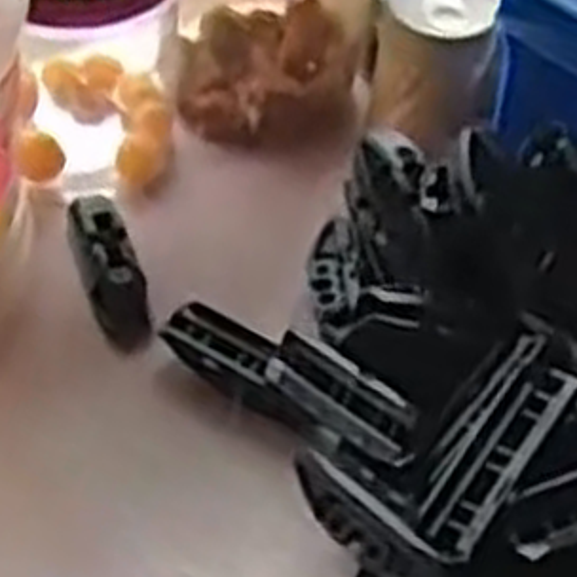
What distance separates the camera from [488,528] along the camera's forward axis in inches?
17.16

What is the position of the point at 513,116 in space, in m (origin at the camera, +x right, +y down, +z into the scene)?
(0.081, -0.062, 0.547)

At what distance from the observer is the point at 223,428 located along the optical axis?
52.0 centimetres

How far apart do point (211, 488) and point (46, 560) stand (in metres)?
0.064

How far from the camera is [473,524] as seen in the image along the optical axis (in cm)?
44.2

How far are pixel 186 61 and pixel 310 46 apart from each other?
0.174ft

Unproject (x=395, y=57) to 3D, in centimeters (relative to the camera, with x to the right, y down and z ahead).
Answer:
(4.3, -9.3, 61.1)

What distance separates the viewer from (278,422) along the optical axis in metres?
0.514

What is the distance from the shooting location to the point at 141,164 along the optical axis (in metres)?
0.607

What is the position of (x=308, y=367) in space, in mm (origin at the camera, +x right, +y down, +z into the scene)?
(7, 28, 506)

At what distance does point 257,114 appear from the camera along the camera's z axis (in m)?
0.625

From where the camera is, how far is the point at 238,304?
1.813 feet

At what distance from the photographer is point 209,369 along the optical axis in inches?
20.74

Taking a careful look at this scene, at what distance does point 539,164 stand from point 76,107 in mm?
217

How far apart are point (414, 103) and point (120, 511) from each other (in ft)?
0.729

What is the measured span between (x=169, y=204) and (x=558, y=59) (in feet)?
0.573

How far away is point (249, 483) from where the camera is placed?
0.501 metres
